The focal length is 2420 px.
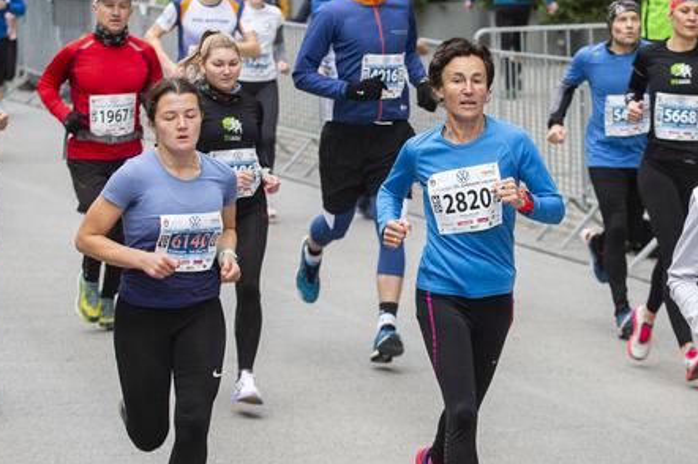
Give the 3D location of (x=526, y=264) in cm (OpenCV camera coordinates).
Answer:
(118, 22, 1607)

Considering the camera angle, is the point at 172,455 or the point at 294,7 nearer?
the point at 172,455

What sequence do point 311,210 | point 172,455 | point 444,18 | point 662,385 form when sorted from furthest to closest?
point 444,18 > point 311,210 > point 662,385 > point 172,455

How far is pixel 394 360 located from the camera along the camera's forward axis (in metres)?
12.6

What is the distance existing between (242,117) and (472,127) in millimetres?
2857

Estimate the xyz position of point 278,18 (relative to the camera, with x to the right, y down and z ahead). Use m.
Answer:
(-0.50, -1.52, 17.24)

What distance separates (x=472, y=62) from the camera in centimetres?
900

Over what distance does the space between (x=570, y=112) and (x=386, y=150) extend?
3843mm

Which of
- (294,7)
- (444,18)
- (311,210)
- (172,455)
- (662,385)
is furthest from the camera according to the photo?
(294,7)

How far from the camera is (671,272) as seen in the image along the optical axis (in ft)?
23.3

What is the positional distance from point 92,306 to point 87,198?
2.68 feet

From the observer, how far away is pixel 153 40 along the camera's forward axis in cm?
1462

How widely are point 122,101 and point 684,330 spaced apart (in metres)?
3.16

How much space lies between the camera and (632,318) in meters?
13.2

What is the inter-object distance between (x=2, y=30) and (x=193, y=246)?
14.4 metres

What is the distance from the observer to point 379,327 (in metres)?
12.4

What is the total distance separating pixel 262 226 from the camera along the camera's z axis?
1143 cm

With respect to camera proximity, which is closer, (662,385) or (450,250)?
(450,250)

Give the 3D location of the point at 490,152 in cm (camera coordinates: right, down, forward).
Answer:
(53, -30, 908)

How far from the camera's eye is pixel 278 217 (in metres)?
18.5

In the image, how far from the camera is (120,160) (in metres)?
12.8

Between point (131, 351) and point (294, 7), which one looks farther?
point (294, 7)

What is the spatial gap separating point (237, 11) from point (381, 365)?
4.00 metres
